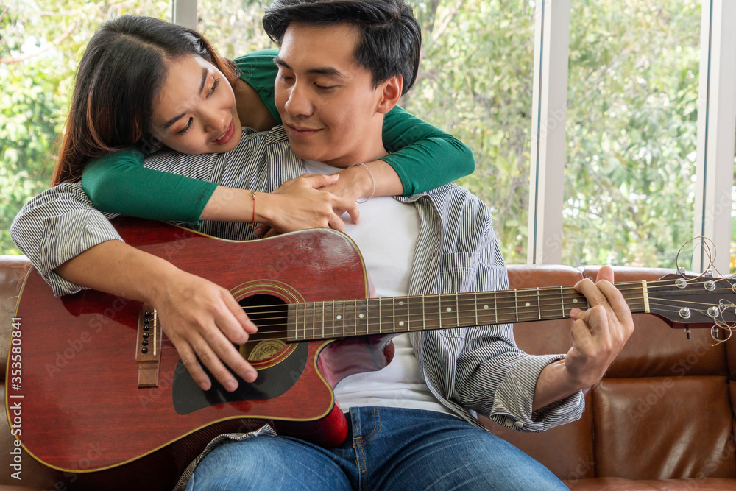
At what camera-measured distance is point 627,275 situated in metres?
1.85

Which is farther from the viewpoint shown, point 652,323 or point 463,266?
point 652,323

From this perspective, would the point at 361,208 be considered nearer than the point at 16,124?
Yes

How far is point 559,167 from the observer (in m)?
2.30

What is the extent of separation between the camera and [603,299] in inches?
41.3

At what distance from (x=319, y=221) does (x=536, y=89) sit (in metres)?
1.50

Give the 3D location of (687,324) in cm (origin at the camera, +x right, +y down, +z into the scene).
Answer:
(60, 15, 105)

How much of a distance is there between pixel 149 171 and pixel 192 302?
350mm

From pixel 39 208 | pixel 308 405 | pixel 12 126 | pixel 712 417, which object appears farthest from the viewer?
pixel 12 126

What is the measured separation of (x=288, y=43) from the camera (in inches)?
53.7

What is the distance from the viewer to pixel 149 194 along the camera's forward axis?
1.19 metres

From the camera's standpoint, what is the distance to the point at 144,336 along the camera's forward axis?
3.70 ft

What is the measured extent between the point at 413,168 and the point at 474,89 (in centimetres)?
107

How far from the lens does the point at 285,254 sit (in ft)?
3.84

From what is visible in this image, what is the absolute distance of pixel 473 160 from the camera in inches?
60.5

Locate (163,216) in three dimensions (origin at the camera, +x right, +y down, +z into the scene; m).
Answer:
(-0.44, -0.06, 1.20)

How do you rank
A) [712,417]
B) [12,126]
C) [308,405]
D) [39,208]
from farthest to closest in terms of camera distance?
[12,126] > [712,417] > [39,208] > [308,405]

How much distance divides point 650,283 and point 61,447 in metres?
1.18

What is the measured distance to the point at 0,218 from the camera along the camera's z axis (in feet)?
6.79

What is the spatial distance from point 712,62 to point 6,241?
2.96m

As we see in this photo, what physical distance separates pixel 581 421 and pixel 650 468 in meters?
0.24

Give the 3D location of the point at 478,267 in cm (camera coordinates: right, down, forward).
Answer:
(29, 6, 144)

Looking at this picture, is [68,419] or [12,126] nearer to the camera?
[68,419]
